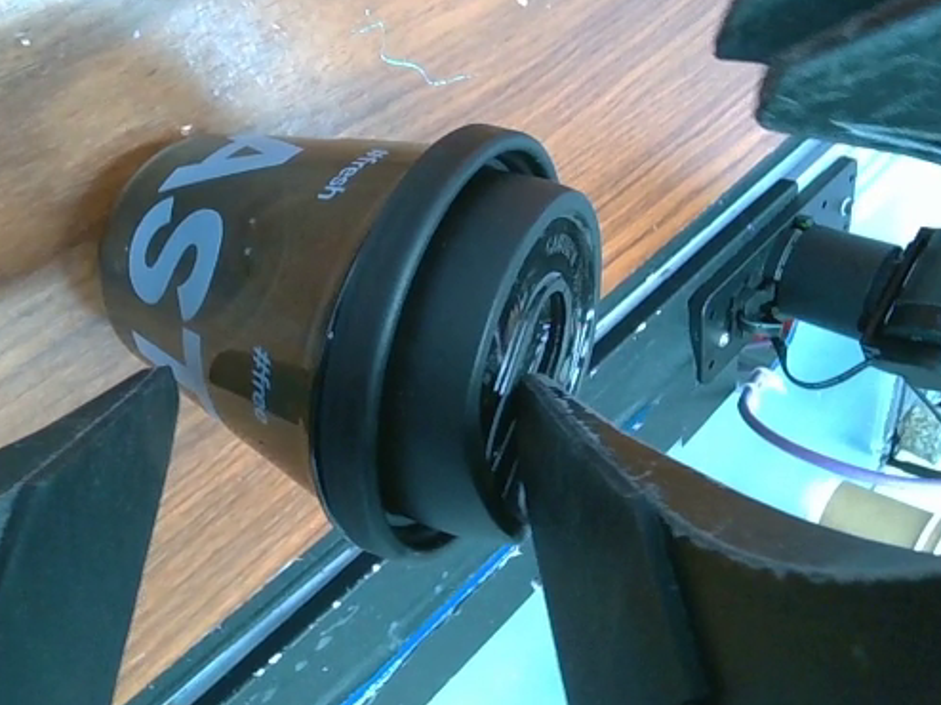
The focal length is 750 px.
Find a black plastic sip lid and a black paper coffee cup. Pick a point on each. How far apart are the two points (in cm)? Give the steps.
Black plastic sip lid: at (471, 292), depth ~ 12.2 cm
Black paper coffee cup: at (353, 300), depth ~ 12.3 cm
Difference across the image ~ 1.9 cm
Depth difference = 12.3 - 12.2 = 0.1 cm
Straight-line distance = sqrt(difference across the image**2 + depth difference**2) = sqrt(1.9**2 + 0.1**2) = 1.9 cm
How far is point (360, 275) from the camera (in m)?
0.124
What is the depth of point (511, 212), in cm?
13.1
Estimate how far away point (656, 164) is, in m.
0.371
